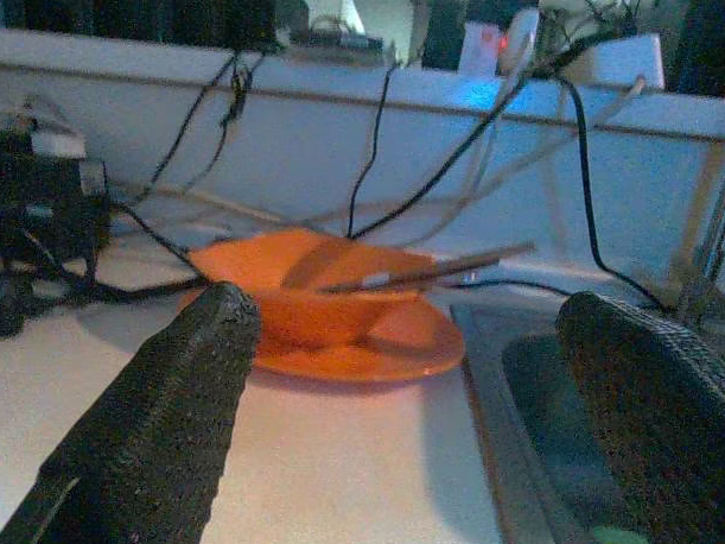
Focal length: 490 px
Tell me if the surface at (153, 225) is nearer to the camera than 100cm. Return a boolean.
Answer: True
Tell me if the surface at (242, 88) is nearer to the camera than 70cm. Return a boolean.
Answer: True
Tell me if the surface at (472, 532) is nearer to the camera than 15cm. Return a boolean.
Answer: False
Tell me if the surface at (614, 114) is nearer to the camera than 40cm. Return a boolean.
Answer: False
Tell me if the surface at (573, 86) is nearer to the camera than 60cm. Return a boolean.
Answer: True
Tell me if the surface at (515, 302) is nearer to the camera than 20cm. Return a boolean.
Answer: False
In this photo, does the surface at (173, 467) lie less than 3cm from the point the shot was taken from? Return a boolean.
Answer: False
